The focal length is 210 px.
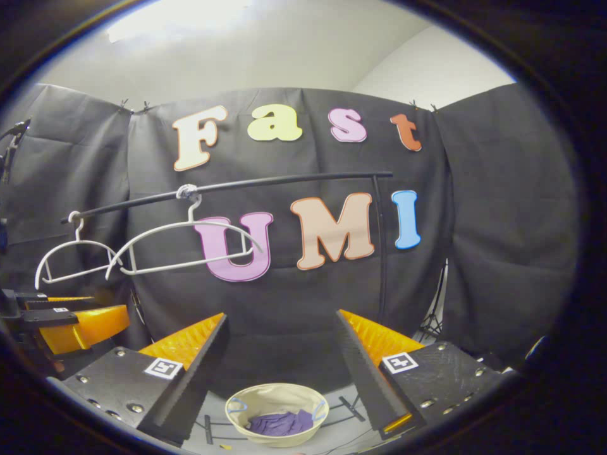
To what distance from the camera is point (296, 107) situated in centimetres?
80.0

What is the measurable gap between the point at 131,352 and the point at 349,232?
0.816 metres

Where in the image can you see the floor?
(353, 436)

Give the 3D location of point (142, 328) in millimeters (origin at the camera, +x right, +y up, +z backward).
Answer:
(-674, -496, -555)

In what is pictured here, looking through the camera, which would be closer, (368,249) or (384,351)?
(384,351)

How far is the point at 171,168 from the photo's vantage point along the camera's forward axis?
676 millimetres

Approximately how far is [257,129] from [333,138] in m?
0.340

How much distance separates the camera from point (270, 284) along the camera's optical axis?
0.759 meters

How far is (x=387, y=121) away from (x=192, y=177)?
3.366 feet

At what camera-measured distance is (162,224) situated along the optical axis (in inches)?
25.67

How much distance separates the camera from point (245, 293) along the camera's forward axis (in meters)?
0.736

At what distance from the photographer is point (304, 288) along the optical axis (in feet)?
2.579

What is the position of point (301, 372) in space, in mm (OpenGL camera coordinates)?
(18, -796, -746)

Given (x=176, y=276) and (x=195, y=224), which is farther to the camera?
(x=176, y=276)

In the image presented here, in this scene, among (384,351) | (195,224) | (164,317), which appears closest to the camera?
(384,351)

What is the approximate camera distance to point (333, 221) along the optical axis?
2.619 ft

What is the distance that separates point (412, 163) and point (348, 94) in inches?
21.45

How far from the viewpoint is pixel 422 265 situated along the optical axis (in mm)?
907
